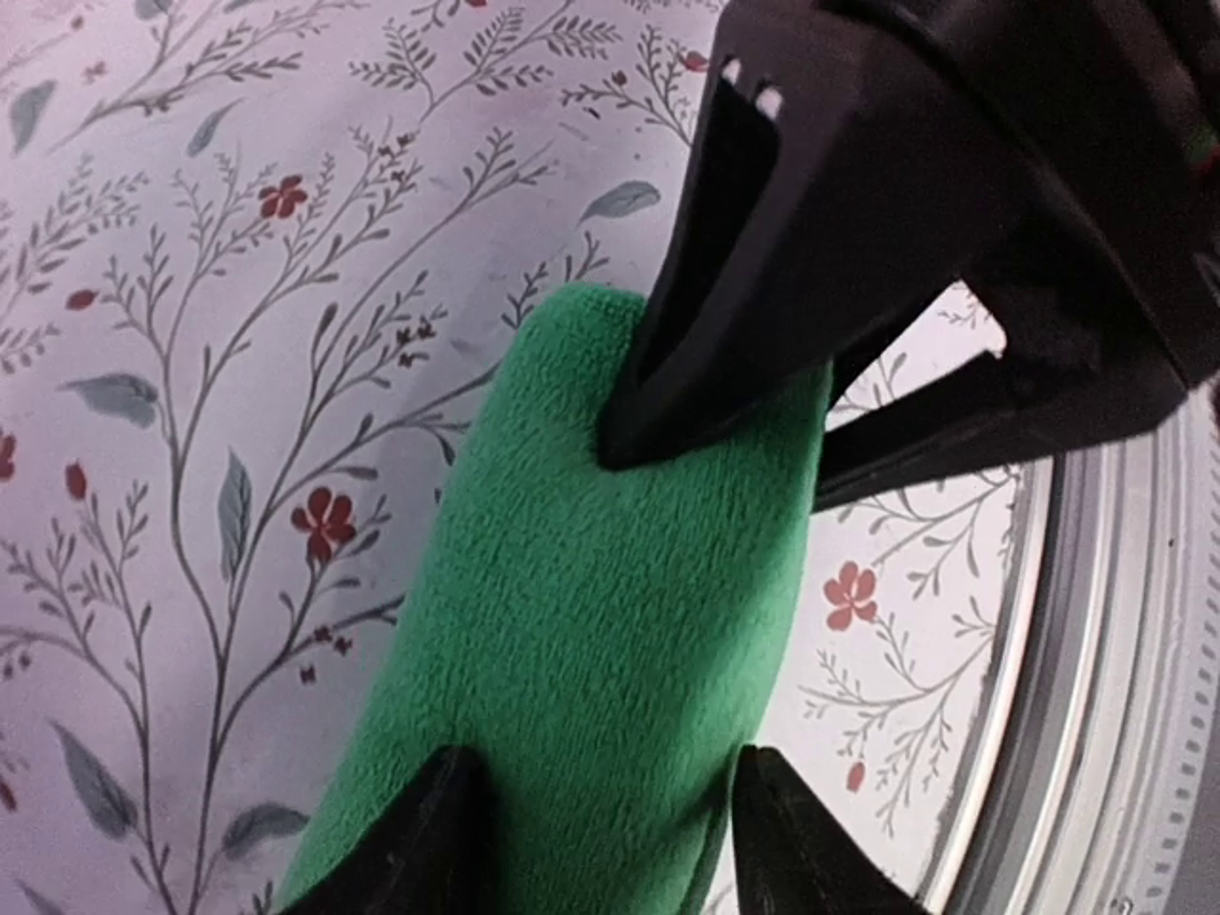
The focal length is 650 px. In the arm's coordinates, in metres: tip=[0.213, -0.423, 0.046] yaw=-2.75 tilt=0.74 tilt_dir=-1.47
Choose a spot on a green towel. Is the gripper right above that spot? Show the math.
Green towel: at (595, 628)
Going straight down, the gripper lands at: (606, 777)
Error right in the image ≈ -0.003 m
Error up in the image ≈ 0.025 m
Image right, in the arm's axes = (cos(yaw), sin(yaw)) = (cos(-2.75), sin(-2.75)) = (-0.924, -0.382)
Image up, in the arm's axes = (-sin(yaw), cos(yaw)) = (0.382, -0.924)
Move = error right × image right + error up × image up = -0.003 × (-0.924, -0.382) + 0.025 × (0.382, -0.924) = (0.012, -0.022) m
New position = tip + move = (0.213, -0.423) + (0.012, -0.022) = (0.225, -0.445) m
Length of the move = √(0.012² + (-0.022)²) = 0.025 m
Lined up (within 0.02 m)? 0.025 ≥ 0.02, so no
